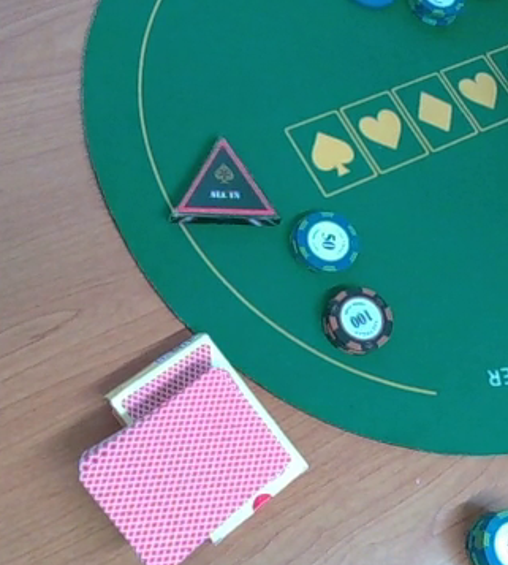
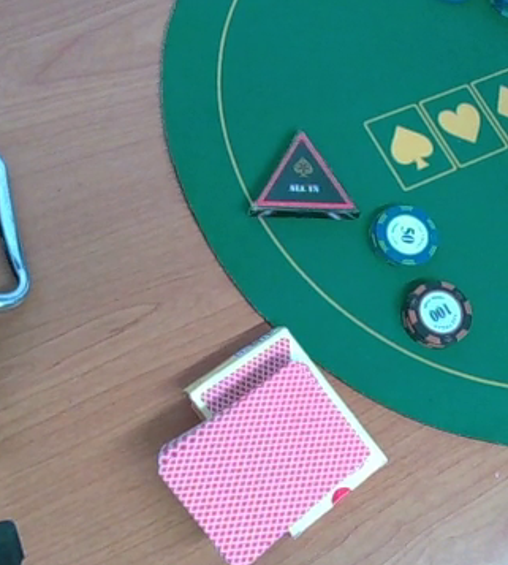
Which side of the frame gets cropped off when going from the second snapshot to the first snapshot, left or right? Left.
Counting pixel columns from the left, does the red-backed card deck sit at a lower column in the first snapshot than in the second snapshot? Yes.
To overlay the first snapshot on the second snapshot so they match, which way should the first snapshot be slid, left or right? Right.
